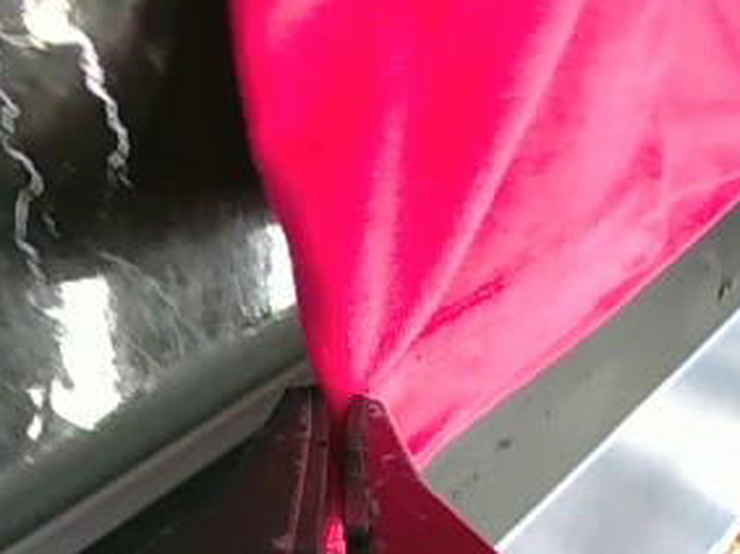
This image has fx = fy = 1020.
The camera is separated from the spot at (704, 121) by 10.3 in.
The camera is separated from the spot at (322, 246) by 5.8 in.
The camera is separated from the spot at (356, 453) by 4.6 in.
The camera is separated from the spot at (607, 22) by 8.1 in.
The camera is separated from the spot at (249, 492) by 3.8 in.
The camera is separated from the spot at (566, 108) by 8.1 in.
